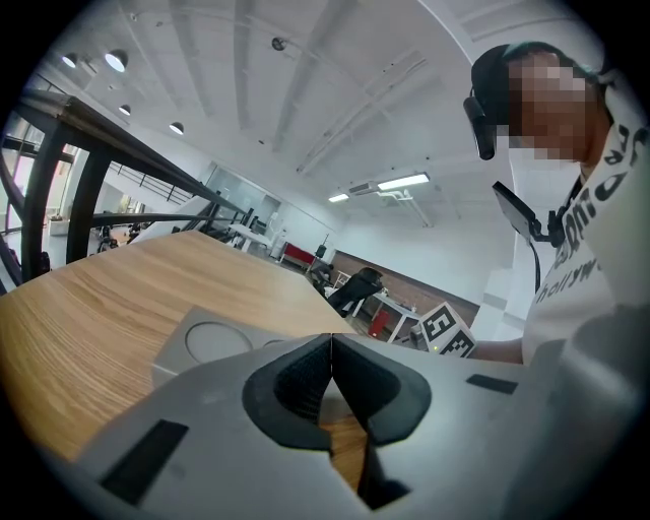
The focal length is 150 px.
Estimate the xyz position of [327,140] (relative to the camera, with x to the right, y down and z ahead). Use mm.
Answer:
(-15, -2757, 3045)

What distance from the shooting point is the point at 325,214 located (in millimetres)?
5781

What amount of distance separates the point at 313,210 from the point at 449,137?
4.74m

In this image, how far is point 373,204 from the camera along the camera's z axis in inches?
183.85

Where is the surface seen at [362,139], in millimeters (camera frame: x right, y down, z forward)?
(719, -2528, 2720)

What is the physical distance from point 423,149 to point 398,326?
10.627 feet

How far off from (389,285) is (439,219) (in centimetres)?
207.7

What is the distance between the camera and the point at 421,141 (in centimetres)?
200.6

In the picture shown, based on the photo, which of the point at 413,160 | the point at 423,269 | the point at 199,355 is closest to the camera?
the point at 199,355

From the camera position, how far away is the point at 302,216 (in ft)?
18.43

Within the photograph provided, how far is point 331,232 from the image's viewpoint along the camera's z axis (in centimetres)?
600.2

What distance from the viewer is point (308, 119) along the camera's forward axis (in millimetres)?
2785

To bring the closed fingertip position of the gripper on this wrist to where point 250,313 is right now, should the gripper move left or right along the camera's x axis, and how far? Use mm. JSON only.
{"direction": "left", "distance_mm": 205}

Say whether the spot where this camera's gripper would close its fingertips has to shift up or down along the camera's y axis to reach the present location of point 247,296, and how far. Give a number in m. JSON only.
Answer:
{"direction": "down", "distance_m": 0.060}

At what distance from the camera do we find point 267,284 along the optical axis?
59.5 cm

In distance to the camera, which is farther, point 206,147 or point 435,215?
point 206,147

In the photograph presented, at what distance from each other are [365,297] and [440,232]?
275.5cm

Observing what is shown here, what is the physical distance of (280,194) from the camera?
5308 mm

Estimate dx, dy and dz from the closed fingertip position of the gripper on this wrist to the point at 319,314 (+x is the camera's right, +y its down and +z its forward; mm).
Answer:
(-41, 161, 455)

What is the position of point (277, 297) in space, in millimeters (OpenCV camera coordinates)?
(-184, 141, 532)

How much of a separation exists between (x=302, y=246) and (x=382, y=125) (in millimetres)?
4527

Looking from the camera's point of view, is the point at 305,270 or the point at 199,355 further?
the point at 305,270

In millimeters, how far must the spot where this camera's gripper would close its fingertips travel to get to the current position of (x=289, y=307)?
436

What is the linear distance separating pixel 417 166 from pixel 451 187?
0.79 metres

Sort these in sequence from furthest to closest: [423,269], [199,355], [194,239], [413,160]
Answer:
[423,269] → [413,160] → [194,239] → [199,355]

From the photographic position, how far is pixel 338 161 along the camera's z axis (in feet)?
12.74

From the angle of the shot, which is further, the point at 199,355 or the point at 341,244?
the point at 341,244
